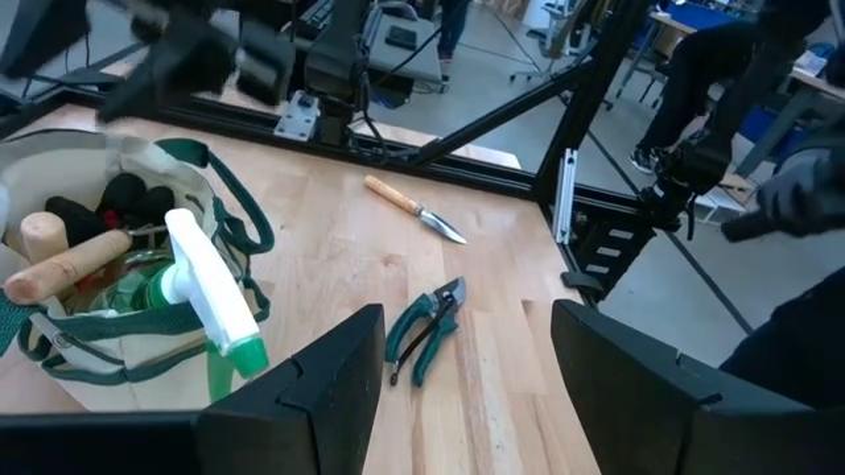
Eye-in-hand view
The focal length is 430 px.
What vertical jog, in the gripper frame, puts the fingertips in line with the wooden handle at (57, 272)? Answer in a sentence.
The gripper should go 0.027m down.
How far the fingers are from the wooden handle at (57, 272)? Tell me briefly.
Distance from the fingertips to the wooden handle at (57, 272): 0.207m.
